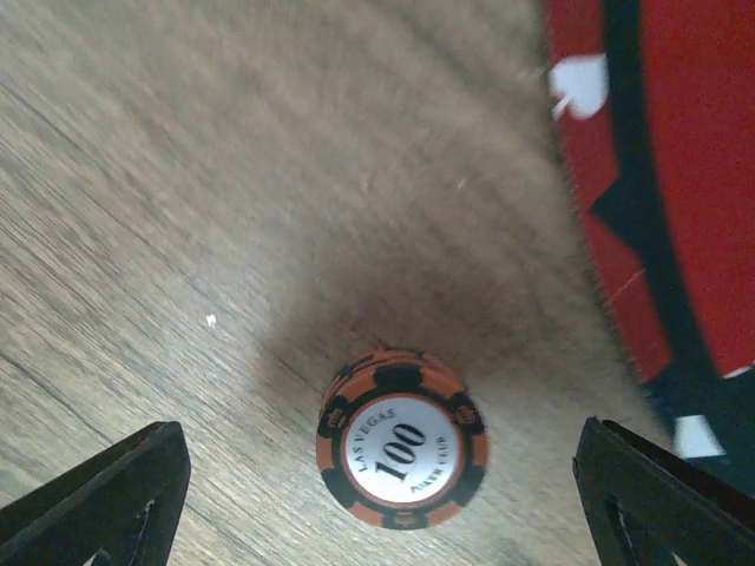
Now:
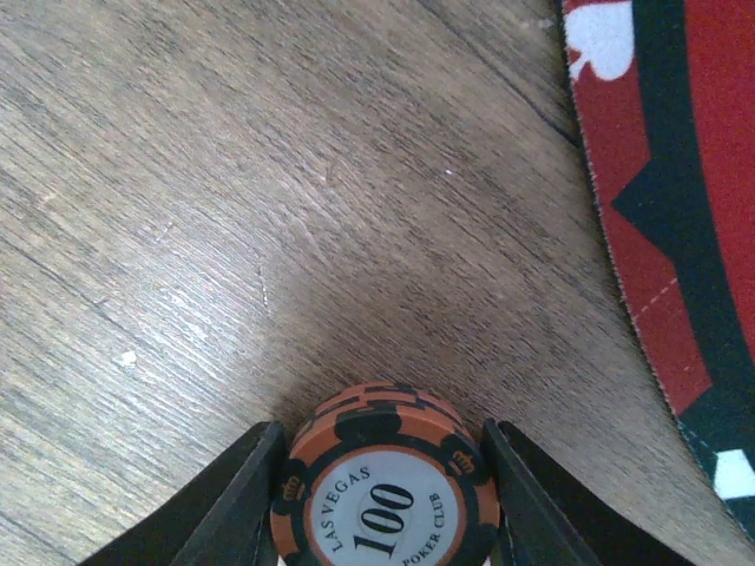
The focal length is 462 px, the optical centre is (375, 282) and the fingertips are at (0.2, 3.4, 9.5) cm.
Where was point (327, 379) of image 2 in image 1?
[361, 342]
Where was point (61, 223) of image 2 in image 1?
[169, 216]
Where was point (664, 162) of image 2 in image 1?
[629, 180]
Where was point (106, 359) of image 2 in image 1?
[194, 320]
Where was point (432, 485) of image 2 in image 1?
[440, 429]
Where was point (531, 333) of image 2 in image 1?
[525, 312]
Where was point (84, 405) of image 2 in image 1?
[175, 356]
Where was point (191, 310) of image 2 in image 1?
[260, 285]
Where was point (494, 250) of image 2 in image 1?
[496, 245]
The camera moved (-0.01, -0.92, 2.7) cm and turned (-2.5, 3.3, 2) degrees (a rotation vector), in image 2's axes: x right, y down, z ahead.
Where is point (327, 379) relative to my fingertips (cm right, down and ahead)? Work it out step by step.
In image 1: (361, 342)
Lens distortion: small
With the camera's turn undone = (361, 342) rotated by (2.5, -3.3, -2) degrees = (336, 323)
Shift in y = 323 − 379 = -56 px
Pixels from centre = 323 − 282 = 41 px
Depth = (focal length × move down − pixels from centre × move ahead) / shift = (462 × (-0.92) − 41 × 2.7) / (-56) = (-425.04 − 110.7) / (-56) = -535.74 / (-56) = 9.6 cm
Right of the camera = (x − centre x) × depth / focal length = (327 − 375) × 9.6 / 462 = -1.0 cm
Down from the camera = (y − centre y) × depth / focal length = (379 − 282) × 9.6 / 462 = 2.0 cm
From the fingertips = (right, down, depth) − fingertips = (-1.0, 2.0, 9.6) − (0.2, 3.4, 9.5) = (-1.2, -1.4, 0.1) cm
Between the fingers? maybe
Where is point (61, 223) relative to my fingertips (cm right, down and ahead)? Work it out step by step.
In image 1: (169, 216)
Lens distortion: small
With the camera's turn undone = (169, 216) rotated by (2.5, -3.3, -2) degrees = (132, 201)
Shift in x = 132 − 61 = 71 px
Pixels from centre = 132 − 375 = -243 px
Depth = (focal length × move right − pixels from centre × move ahead) / shift = (462 × (-0.01) − (-243) × 2.7) / 71 = (-4.62 − (-656.1)) / 71 = 651.48 / 71 = 9.2 cm
Right of the camera = (x − centre x) × depth / focal length = (61 − 375) × 9.2 / 462 = -6.3 cm
Down from the camera = (y − centre y) × depth / focal length = (223 − 282) × 9.2 / 462 = -1.2 cm
From the fingertips = (right, down, depth) − fingertips = (-6.3, -1.2, 9.2) − (0.2, 3.4, 9.5) = (-6.5, -4.6, -0.3) cm
Between the fingers? no
